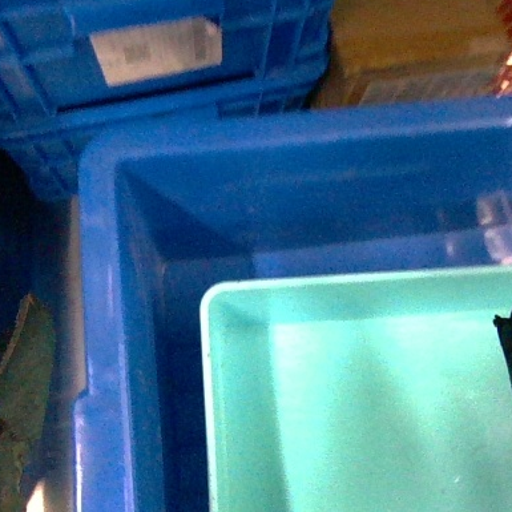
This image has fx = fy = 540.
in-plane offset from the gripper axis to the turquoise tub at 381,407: 93 millimeters right and 234 millimeters down
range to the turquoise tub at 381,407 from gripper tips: 304 millimeters
